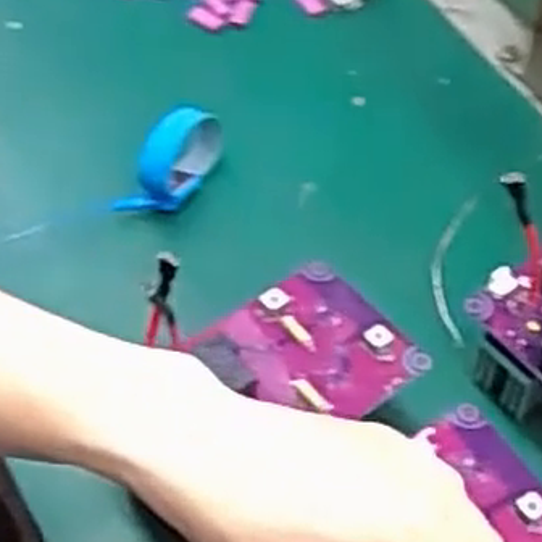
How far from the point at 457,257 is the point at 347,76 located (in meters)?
0.162

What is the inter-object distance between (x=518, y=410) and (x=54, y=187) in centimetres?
30.5

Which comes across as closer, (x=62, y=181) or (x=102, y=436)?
(x=102, y=436)

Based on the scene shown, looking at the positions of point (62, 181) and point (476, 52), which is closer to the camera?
point (62, 181)

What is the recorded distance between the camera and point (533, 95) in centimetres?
73.4

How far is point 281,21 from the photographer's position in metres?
0.771

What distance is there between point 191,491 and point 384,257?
353 millimetres

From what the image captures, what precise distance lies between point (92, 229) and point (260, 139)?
0.384ft

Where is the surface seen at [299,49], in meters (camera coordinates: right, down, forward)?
(0.019, -0.148, 0.752)

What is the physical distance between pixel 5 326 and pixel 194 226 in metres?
0.330

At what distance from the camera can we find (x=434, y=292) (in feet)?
2.087

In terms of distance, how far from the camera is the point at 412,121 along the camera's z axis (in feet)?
2.353

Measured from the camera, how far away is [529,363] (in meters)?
0.543

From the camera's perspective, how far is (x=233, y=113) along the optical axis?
0.713 m

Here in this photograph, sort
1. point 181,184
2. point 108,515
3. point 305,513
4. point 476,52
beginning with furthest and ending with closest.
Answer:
point 476,52 → point 181,184 → point 108,515 → point 305,513

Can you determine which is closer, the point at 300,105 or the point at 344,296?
the point at 344,296

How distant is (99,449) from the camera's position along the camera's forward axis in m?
0.319

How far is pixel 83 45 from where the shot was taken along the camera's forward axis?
0.751 metres

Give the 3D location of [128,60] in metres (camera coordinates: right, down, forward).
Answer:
(-0.093, -0.137, 0.741)

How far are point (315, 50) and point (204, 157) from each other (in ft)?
0.423

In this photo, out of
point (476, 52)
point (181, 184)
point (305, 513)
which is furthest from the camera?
point (476, 52)

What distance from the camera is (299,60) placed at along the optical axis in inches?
29.35

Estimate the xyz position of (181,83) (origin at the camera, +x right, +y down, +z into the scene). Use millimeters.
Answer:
(-58, -122, 737)
